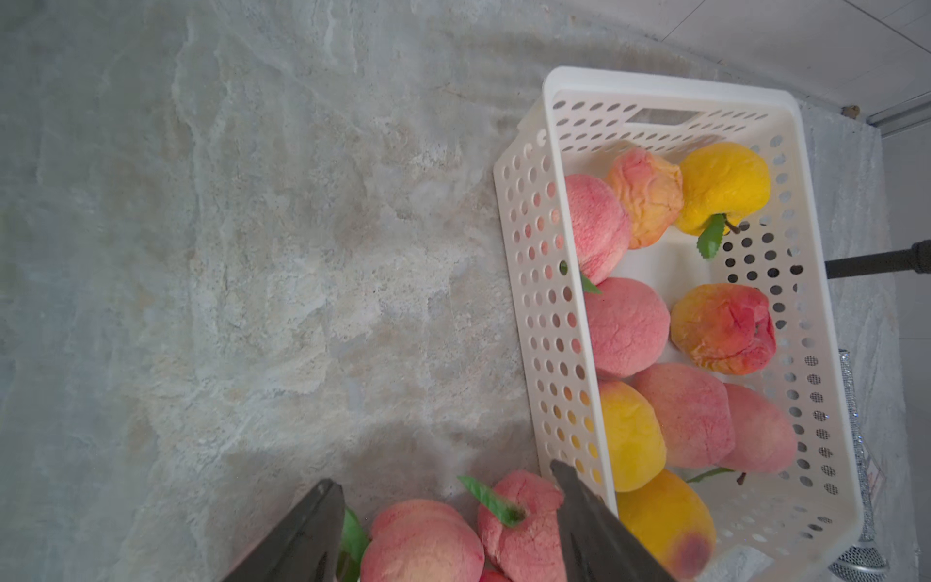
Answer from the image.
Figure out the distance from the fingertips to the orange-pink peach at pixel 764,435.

11.7 in

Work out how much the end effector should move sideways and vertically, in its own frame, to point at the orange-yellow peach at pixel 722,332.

8.4 in right, 1.9 in down

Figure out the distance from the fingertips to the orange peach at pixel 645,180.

9.5 in

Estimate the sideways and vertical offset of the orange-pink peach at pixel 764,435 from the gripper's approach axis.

9.7 in right, 4.6 in down

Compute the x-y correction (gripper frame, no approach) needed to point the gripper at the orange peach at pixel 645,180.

5.5 in right, 2.1 in up

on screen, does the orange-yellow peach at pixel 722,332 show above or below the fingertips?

above

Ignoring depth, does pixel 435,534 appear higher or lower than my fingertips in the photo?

lower

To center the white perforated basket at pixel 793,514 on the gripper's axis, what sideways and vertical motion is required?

11.3 in right, 7.3 in down

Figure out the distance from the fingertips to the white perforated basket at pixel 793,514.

14.1 in

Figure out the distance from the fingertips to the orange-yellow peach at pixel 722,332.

10.6 in

